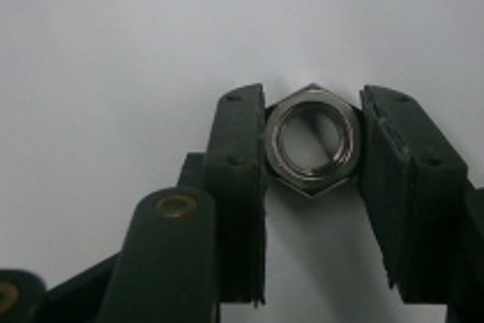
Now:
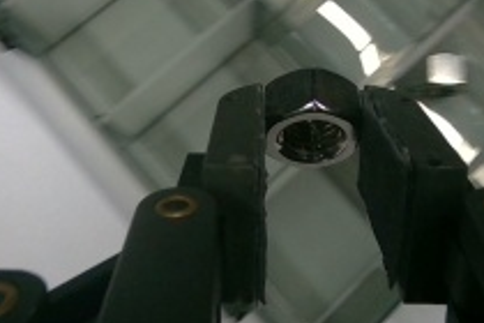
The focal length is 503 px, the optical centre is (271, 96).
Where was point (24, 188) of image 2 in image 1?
out of view
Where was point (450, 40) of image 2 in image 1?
out of view
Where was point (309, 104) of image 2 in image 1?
moved
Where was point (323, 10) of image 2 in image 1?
out of view
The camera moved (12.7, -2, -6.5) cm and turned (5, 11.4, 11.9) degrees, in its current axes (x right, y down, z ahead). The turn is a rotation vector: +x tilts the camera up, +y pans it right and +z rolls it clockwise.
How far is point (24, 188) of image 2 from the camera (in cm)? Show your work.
Match in image 1: out of view, so can't triangulate
Depth by eye ~ 18.3 cm
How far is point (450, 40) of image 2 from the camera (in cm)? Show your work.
Match in image 1: out of view, so can't triangulate
Depth by eye ~ 20.3 cm
